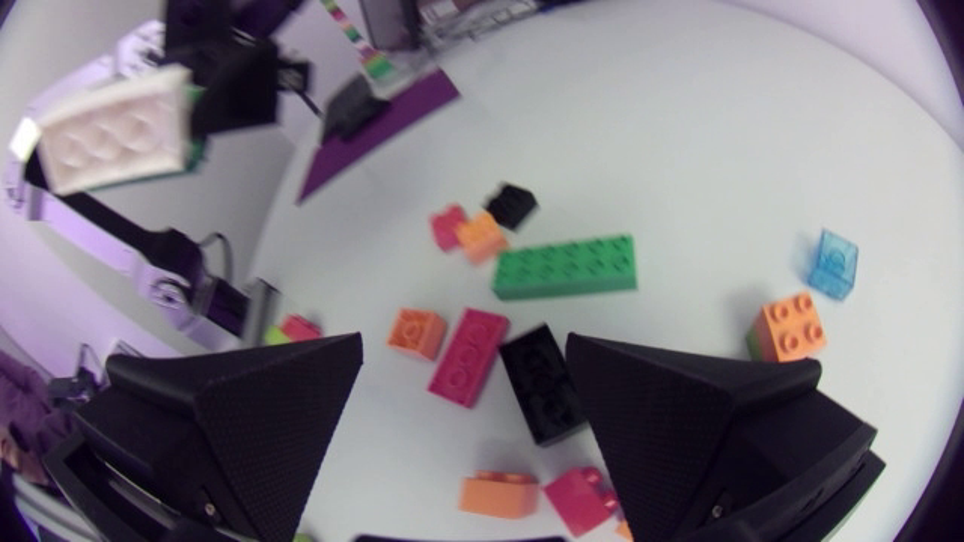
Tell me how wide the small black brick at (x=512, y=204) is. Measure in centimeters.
3.5 cm.
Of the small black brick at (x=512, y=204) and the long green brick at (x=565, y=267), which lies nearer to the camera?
The long green brick.
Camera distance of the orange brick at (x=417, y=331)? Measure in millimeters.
234 mm.
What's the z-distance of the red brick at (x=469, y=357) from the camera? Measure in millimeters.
210 mm.
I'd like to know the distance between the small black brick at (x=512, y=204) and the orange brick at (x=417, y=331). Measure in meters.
0.123 m.
